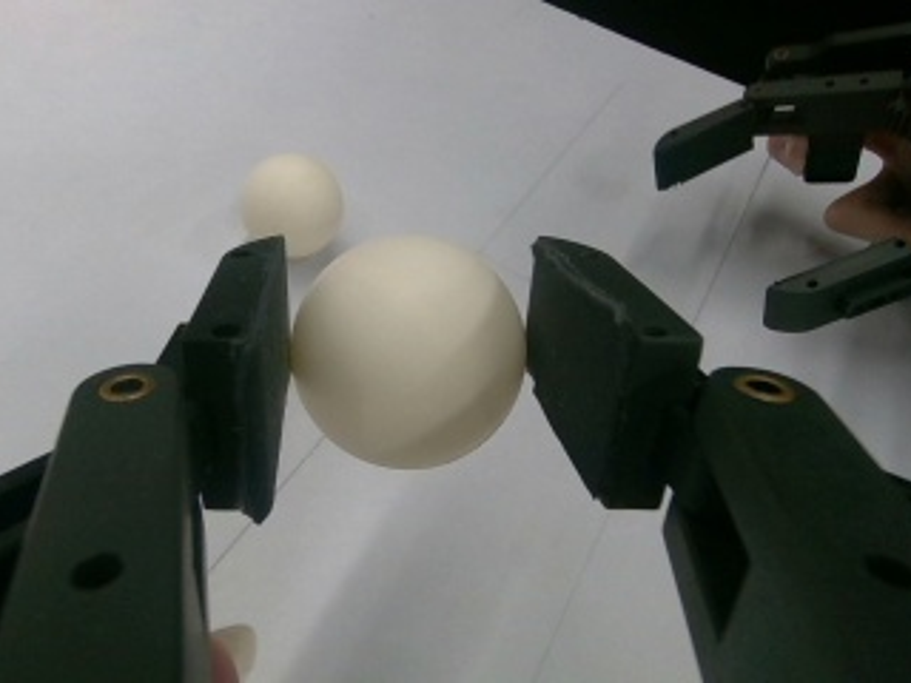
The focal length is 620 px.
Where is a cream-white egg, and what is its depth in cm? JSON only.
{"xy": [408, 351], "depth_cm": 9.5}
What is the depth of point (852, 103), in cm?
23.1
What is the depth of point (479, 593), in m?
0.184
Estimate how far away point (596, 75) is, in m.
0.376
